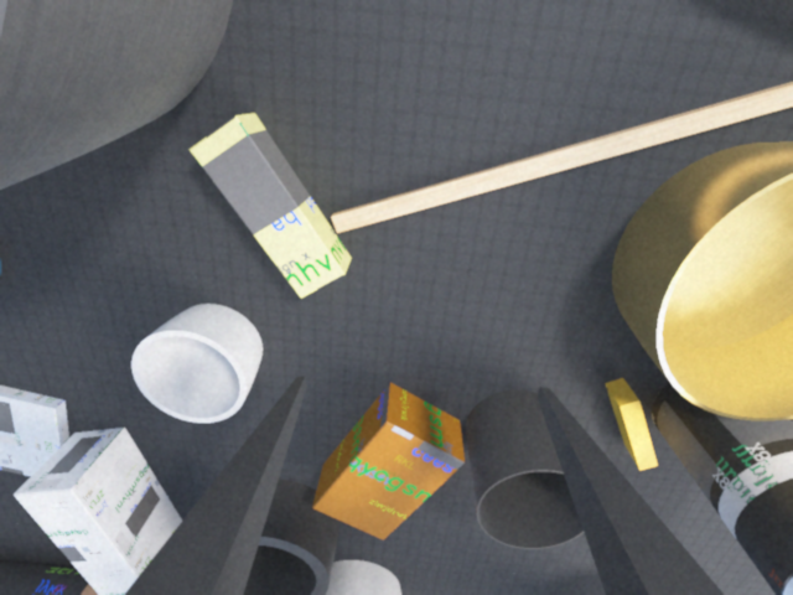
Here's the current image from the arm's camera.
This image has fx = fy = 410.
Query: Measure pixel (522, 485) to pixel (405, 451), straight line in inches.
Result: 4 in.
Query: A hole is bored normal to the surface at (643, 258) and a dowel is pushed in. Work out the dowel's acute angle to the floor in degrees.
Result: 4 deg.
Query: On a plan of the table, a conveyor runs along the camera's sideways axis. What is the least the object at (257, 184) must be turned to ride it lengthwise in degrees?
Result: 60 deg.
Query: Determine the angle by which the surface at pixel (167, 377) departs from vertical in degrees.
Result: 5 deg.
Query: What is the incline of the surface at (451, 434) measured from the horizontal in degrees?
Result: 90 deg.
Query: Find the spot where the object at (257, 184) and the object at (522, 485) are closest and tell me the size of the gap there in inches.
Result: 5 in.
